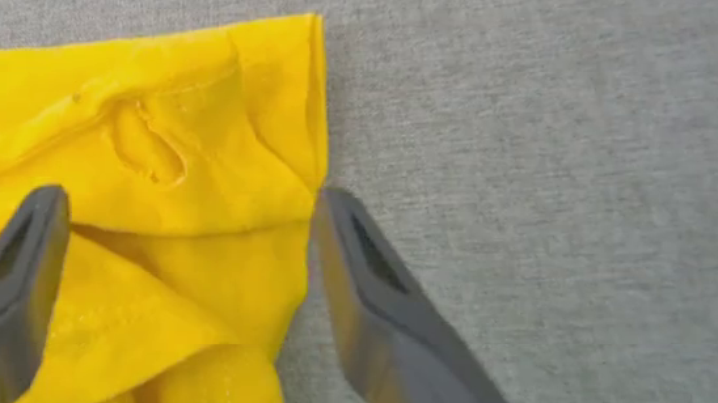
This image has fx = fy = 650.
Q1. Find the real distance, not the image one, between pixel x=548, y=45 and pixel x=311, y=315. A rough figure will do. Use a full sentence.
A1. The estimated distance from pixel x=311, y=315 to pixel x=548, y=45 is 9 cm.

Q2. How far does the camera sit from pixel x=138, y=98? A rough figure will do. Use a full sentence.
A2. The depth of pixel x=138, y=98 is 15 cm.

Q3. So how far is pixel x=138, y=98 from pixel x=541, y=87? A rough figure will do. Use a full sentence.
A3. The 3D distance between pixel x=138, y=98 and pixel x=541, y=87 comes to 10 cm.

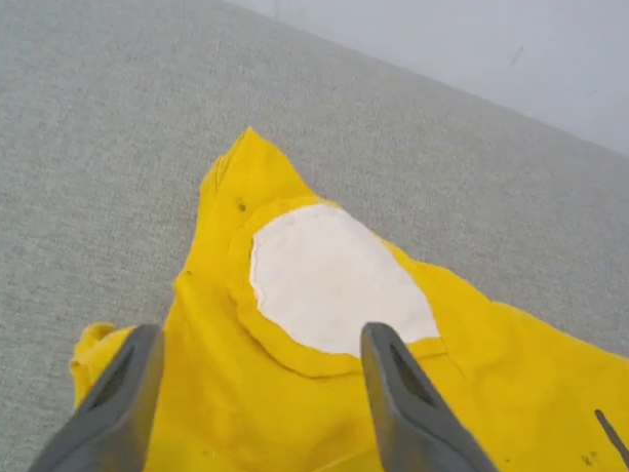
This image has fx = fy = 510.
Q4. Find the real distance, not the image one, between pixel x=18, y=192 and pixel x=94, y=199. A rough figure will do. Use a full sentence.
A4. The estimated distance from pixel x=94, y=199 to pixel x=18, y=192 is 3 cm.

Q5. How far does the camera sit from pixel x=300, y=433? A rough figure will do. Use a full sentence.
A5. The depth of pixel x=300, y=433 is 16 cm.

Q6. So how far is pixel x=627, y=132 from pixel x=529, y=242? A rough figure will do. Use a full sentence.
A6. The 3D distance between pixel x=627, y=132 and pixel x=529, y=242 comes to 45 cm.

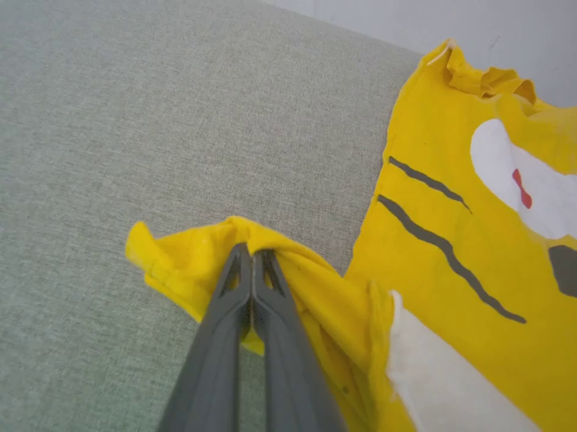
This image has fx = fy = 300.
Q7. Find the real distance, not the image one, between pixel x=349, y=59 and pixel x=164, y=386. A rough figure will do. Use a full sentence.
A7. The estimated distance from pixel x=164, y=386 to pixel x=349, y=59 is 26 cm.

Q8. How far does the camera sit from pixel x=322, y=198? A rough figure will do. Use a full sentence.
A8. The depth of pixel x=322, y=198 is 15 cm.

Q9. So how far is pixel x=571, y=309 from pixel x=322, y=198? A rough figure will do. Use a full sentence.
A9. The 3D distance between pixel x=571, y=309 and pixel x=322, y=198 comes to 13 cm.

